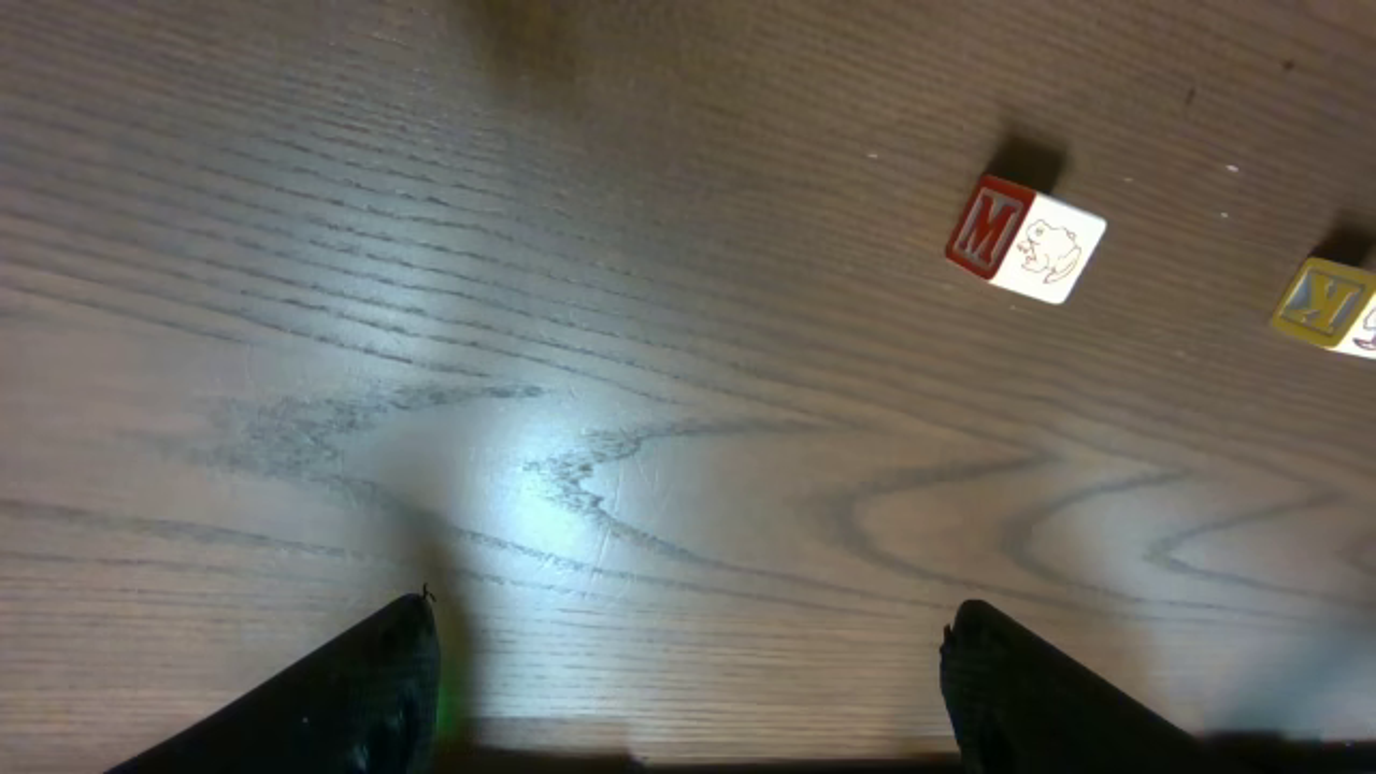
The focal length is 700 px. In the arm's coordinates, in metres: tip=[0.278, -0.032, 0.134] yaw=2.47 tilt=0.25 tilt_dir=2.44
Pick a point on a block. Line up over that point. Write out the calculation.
Block: at (1024, 239)
Going straight down, the gripper lands at: (579, 294)
Offset right in the picture: about 0.133 m
Offset up in the picture: about 0.019 m
Picture right, in the arm's axes = (cos(yaw), sin(yaw)) = (cos(2.47), sin(2.47)) = (-0.783, 0.622)
Picture up, in the arm's axes = (-sin(yaw), cos(yaw)) = (-0.622, -0.783)
Move = offset right * picture right + offset up * picture up = 0.133 * (-0.783, 0.622) + 0.019 * (-0.622, -0.783) = (-0.116, 0.068) m
Target = tip + move = (0.278, -0.032) + (-0.116, 0.068) = (0.162, 0.036) m
Length of the move = sqrt((-0.116)^2 + 0.068^2) = 0.134 m
Lined up to begin with (within 0.02 m)? 0.134 >= 0.02, so no
